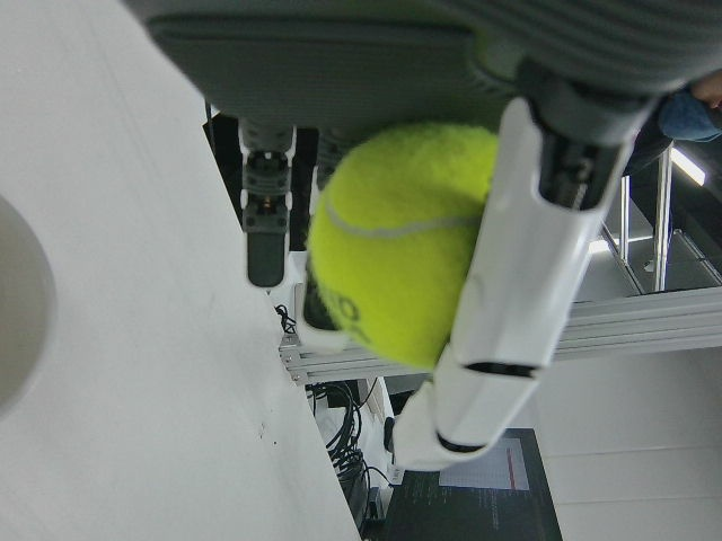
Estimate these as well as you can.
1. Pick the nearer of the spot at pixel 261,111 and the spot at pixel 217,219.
The spot at pixel 261,111.
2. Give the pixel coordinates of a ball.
395,254
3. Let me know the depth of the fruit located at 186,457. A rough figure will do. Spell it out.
Not visible.
